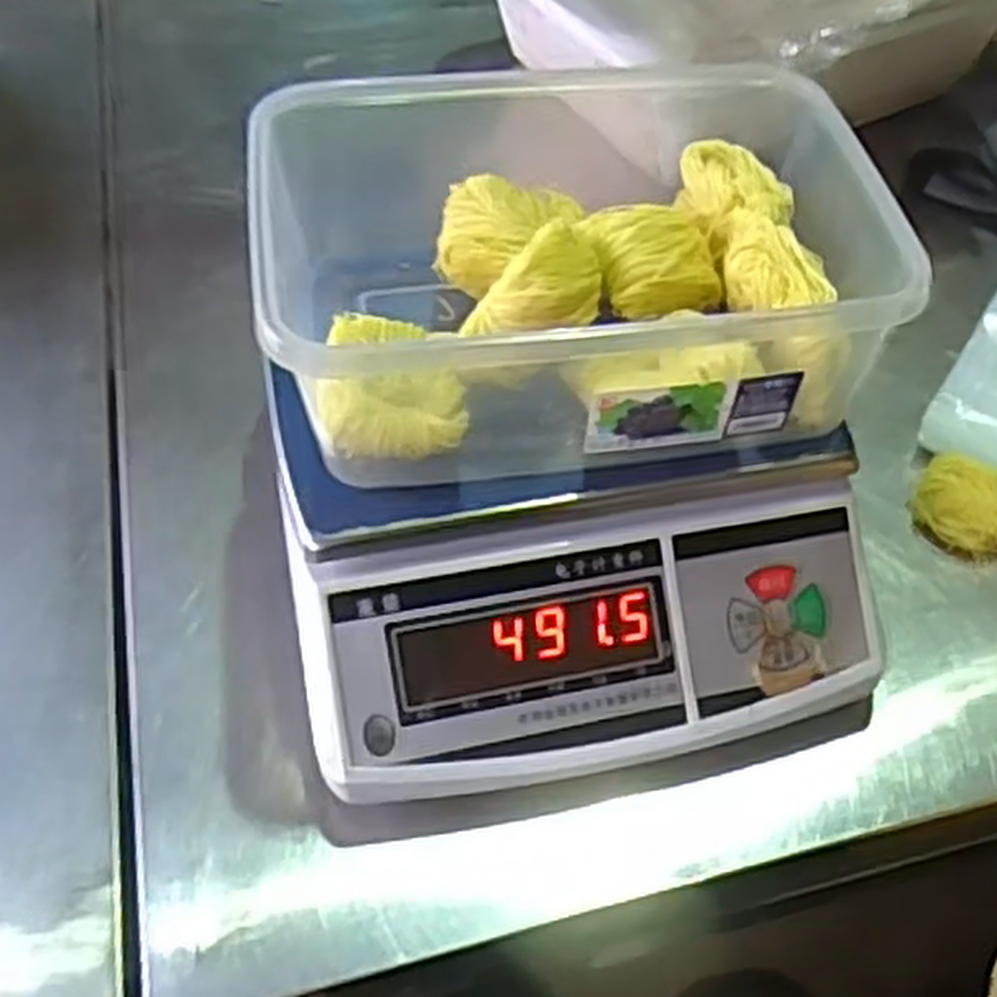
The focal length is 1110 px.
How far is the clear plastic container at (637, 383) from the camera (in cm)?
51.2
